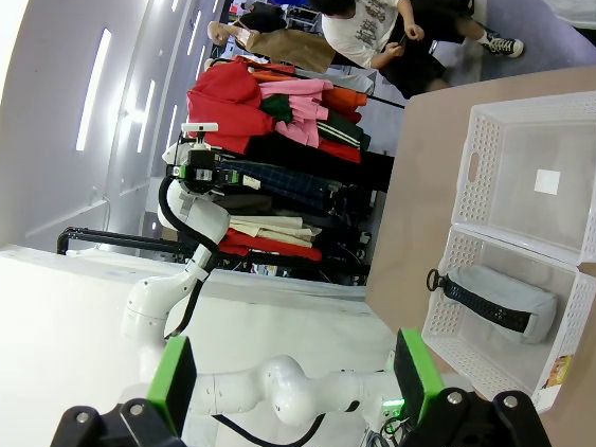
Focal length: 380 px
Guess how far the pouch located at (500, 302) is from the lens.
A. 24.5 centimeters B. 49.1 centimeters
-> B.
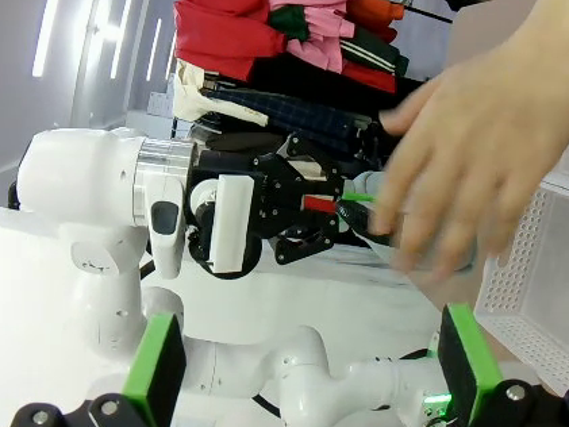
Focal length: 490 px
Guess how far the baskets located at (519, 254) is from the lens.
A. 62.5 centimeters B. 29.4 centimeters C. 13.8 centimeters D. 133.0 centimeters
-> A.
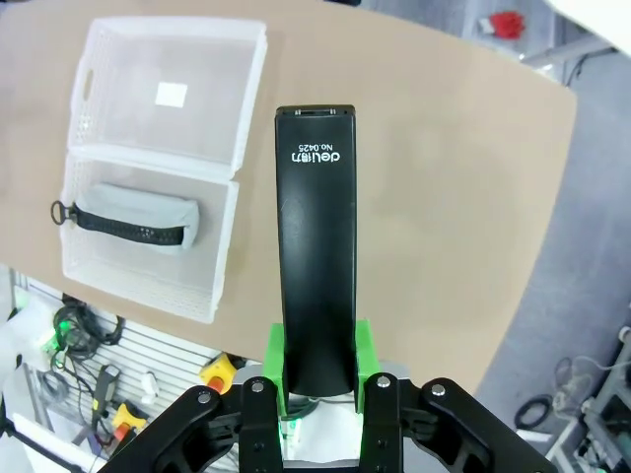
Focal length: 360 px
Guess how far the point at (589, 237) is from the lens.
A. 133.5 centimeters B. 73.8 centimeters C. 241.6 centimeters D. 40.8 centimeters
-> A.
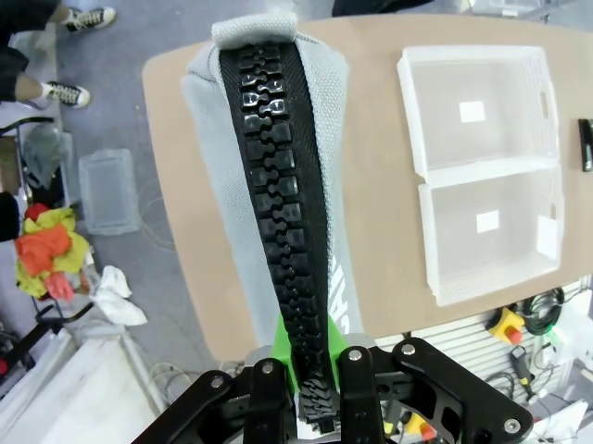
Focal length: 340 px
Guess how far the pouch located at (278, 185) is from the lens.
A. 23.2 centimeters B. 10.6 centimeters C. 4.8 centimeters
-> B.
